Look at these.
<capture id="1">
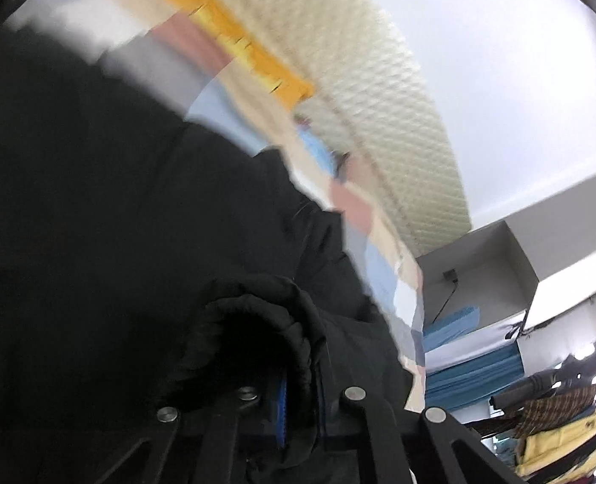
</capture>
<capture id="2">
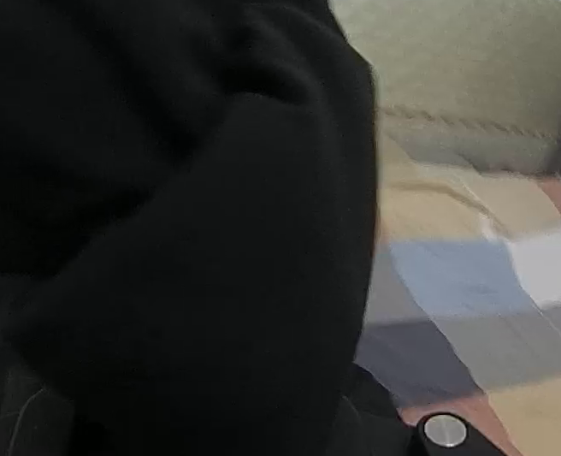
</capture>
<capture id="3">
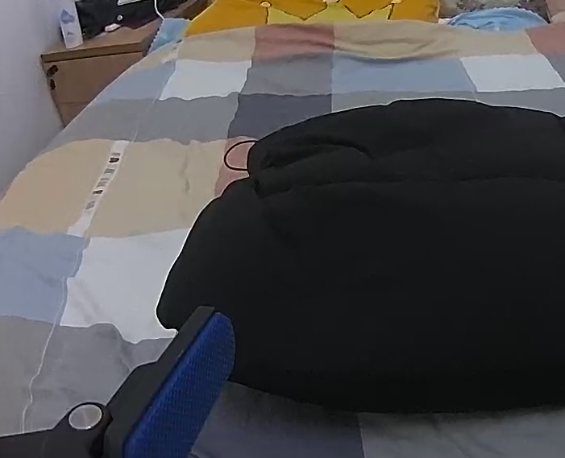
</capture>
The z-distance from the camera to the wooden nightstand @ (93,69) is 1.313 metres.
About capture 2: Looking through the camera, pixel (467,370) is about 0.731 metres away.
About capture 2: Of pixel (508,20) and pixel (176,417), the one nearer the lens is pixel (176,417).
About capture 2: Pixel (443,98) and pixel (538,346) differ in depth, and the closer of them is pixel (538,346).
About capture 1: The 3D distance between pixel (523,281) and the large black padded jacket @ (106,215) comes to 1.787 metres.
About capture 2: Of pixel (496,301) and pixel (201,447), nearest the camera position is pixel (201,447).
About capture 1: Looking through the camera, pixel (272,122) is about 0.531 metres away.
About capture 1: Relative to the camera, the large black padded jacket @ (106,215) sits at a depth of 0.135 metres.
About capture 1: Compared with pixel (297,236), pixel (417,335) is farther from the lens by 0.653 metres.
